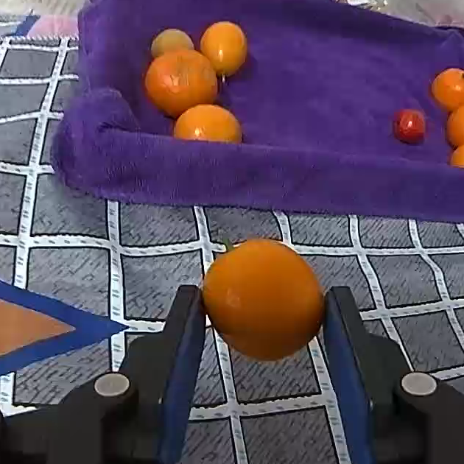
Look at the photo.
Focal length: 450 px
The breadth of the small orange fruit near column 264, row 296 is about 3 cm.
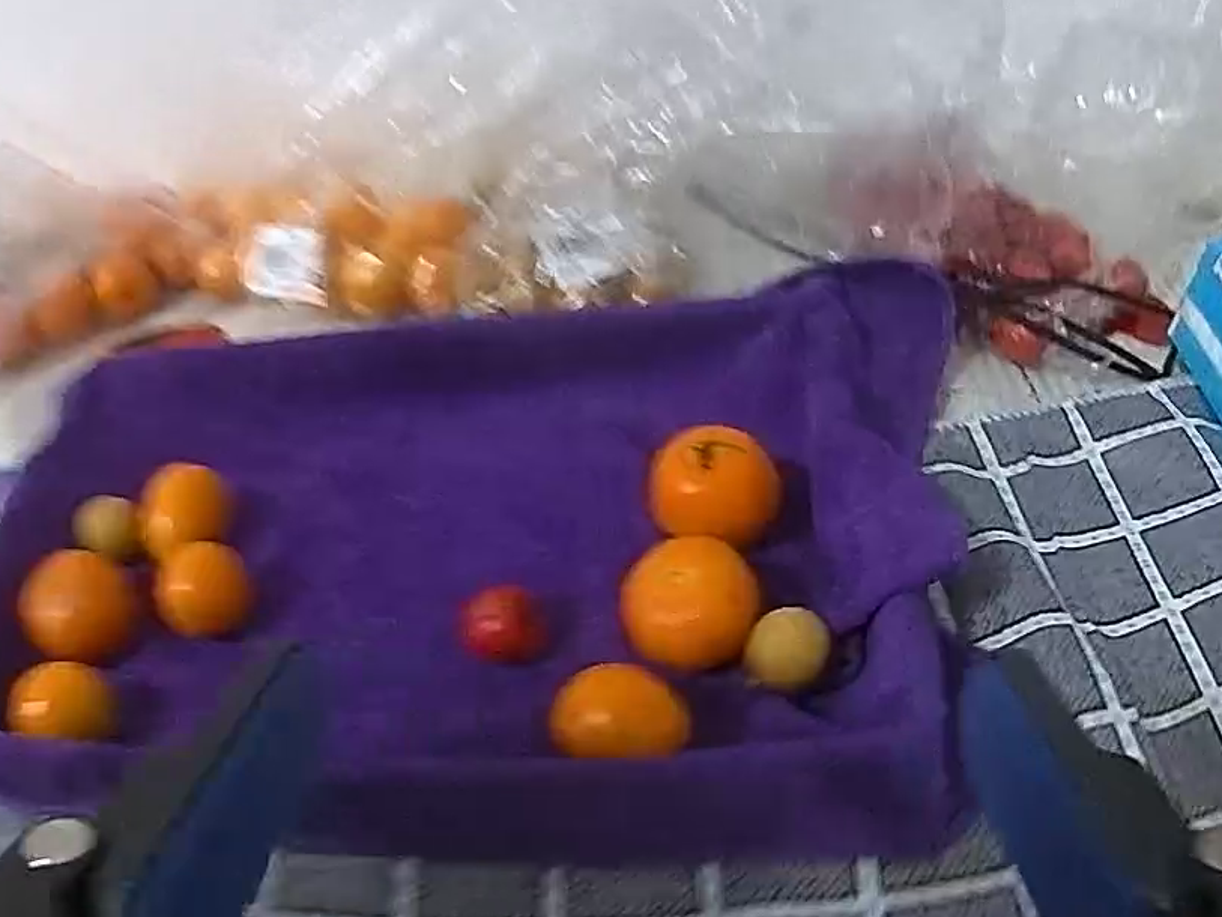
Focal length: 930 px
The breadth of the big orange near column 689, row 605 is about 4 cm.
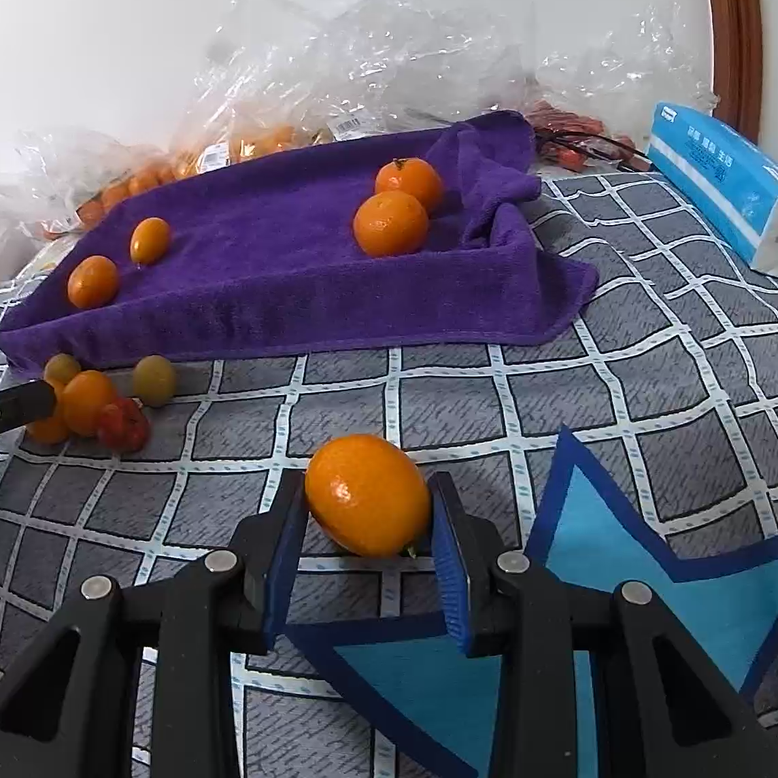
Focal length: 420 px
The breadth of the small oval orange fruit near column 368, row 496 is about 3 cm.
